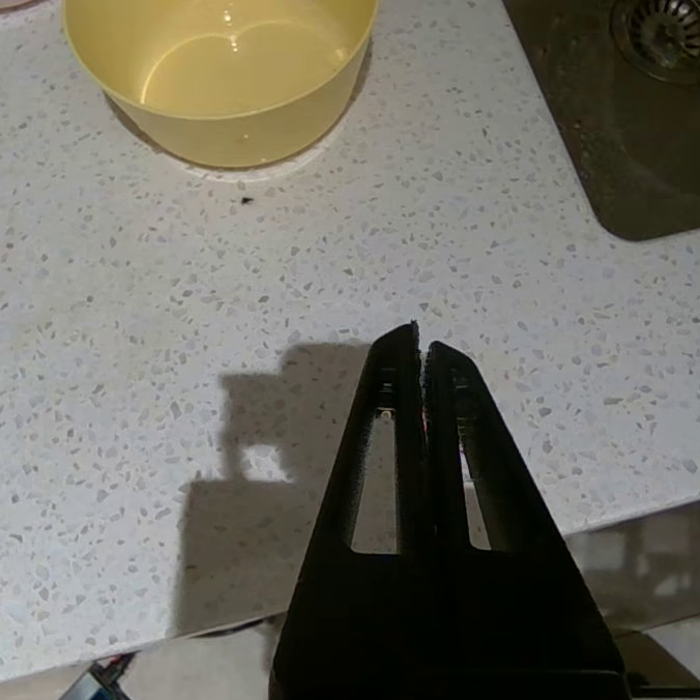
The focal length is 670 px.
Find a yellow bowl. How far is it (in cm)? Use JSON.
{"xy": [227, 74], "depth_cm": 29.5}
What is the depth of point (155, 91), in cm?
29.3
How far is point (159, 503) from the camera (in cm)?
24.0
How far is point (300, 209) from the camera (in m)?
0.28
